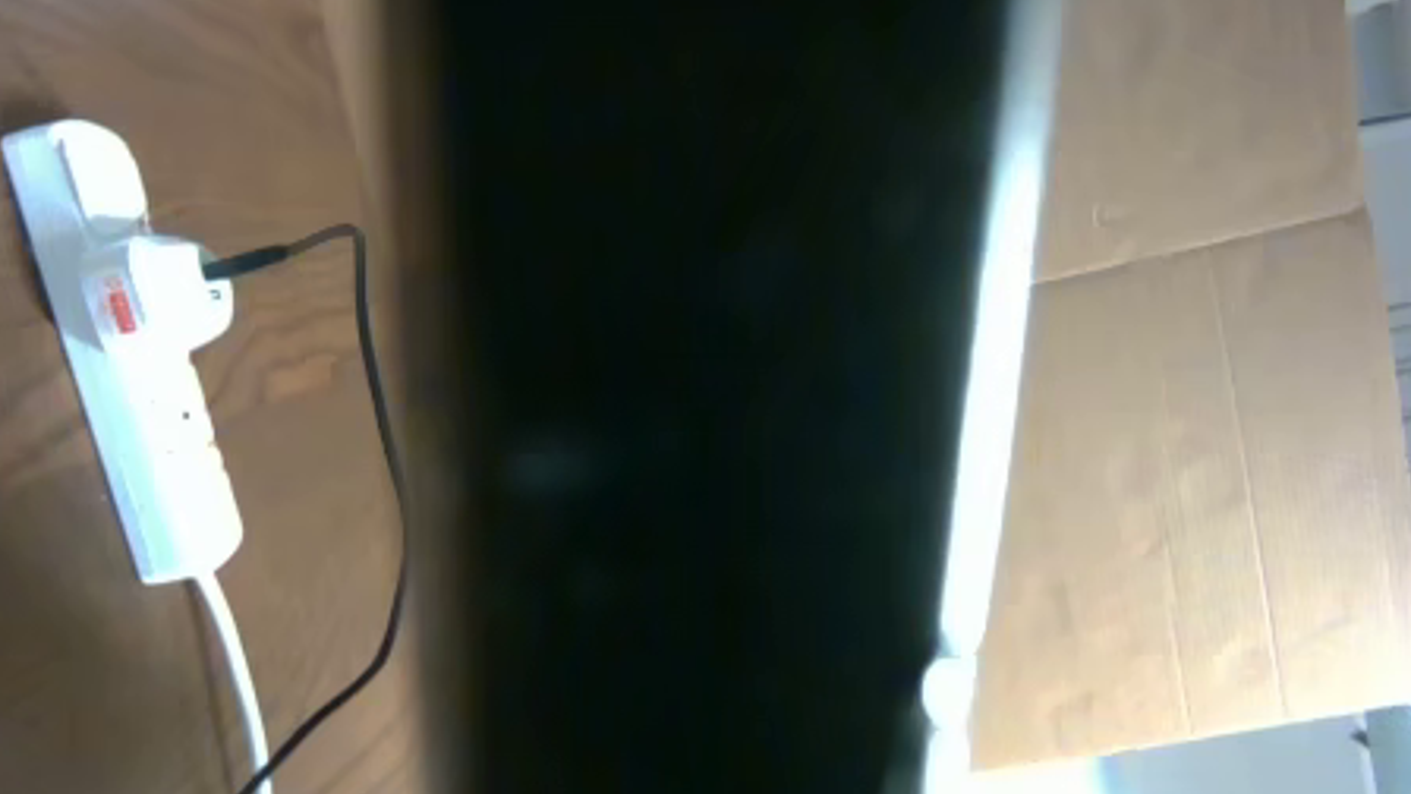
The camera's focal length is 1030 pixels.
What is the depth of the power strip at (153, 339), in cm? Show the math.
Real span ~ 20.1 cm
Edge pixels: (82, 121), (226, 558)
Span in pixels = sqrt((226 - 82)**2 + (558 - 121)**2) = 460 px
Distance = focal length * real span / span in pixels = 1030 * 20.1 / 460 = 45.0 cm
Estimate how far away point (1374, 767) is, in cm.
328.9
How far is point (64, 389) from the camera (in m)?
0.431
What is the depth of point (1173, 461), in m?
0.814
